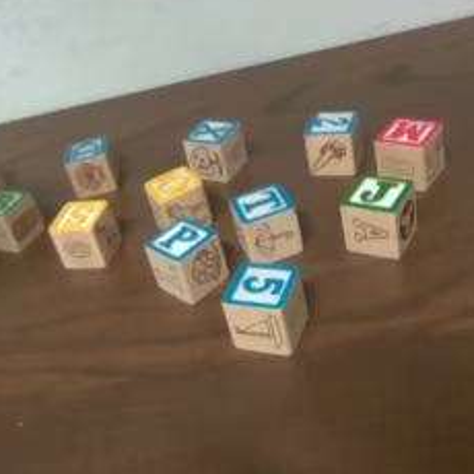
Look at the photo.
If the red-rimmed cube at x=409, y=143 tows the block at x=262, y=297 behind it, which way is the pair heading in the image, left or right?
Right

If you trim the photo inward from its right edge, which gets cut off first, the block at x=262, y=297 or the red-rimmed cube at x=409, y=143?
The red-rimmed cube

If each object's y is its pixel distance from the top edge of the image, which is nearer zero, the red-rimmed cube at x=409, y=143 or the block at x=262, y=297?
The red-rimmed cube

